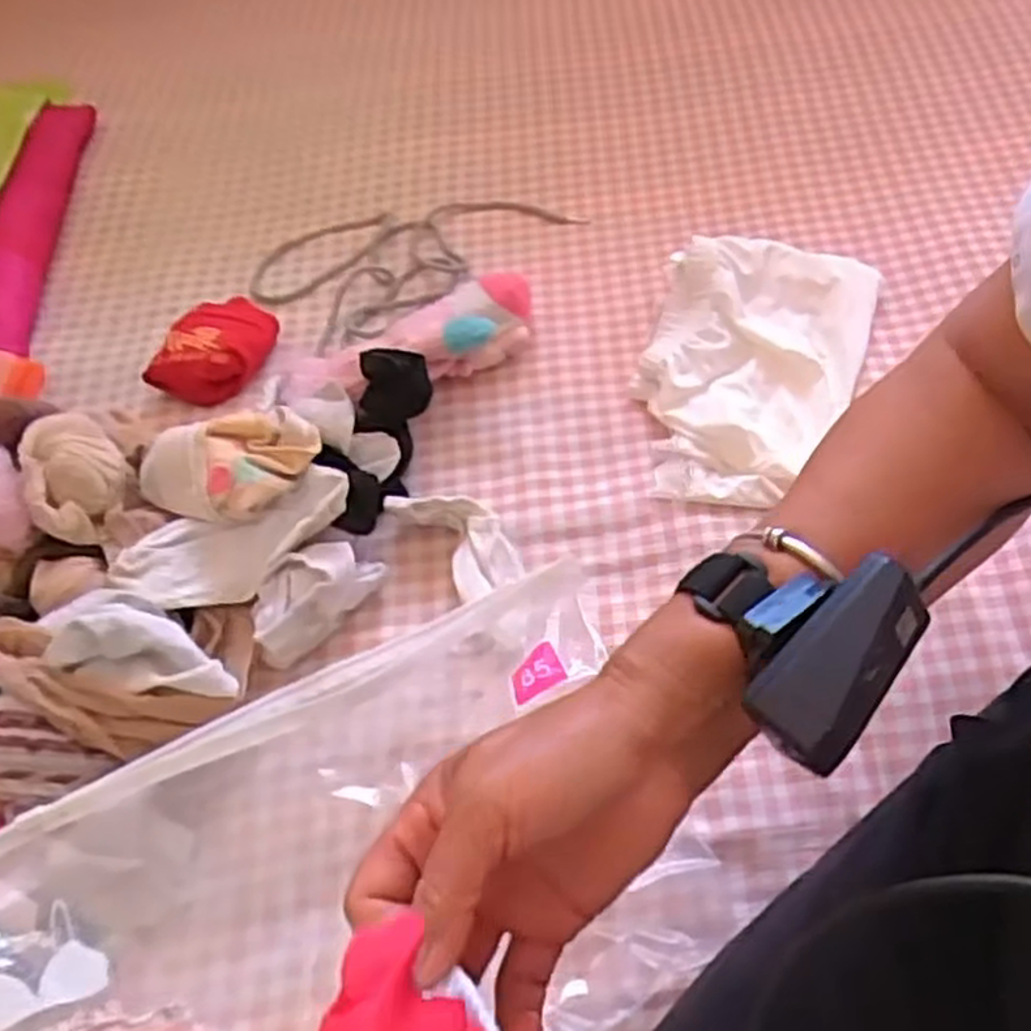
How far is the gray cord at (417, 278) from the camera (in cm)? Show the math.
Opposite edges: (267, 308), (557, 213)
Real size ~ 26.0 cm
Size in the image = sqrt((557 - 267)**2 + (308 - 213)**2) = 305 px
Focal length ~ 940 px
Depth = focal length * real size / size in the image = 940 * 26.0 / 305 = 80.1 cm
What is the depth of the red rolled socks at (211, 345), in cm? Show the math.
Opposite edges: (246, 297), (183, 402)
Real size ~ 9.3 cm
Size in the image = sqrt((246 - 183)**2 + (402 - 297)**2) = 122 px
Depth = focal length * real size / size in the image = 940 * 9.3 / 122 = 71.7 cm
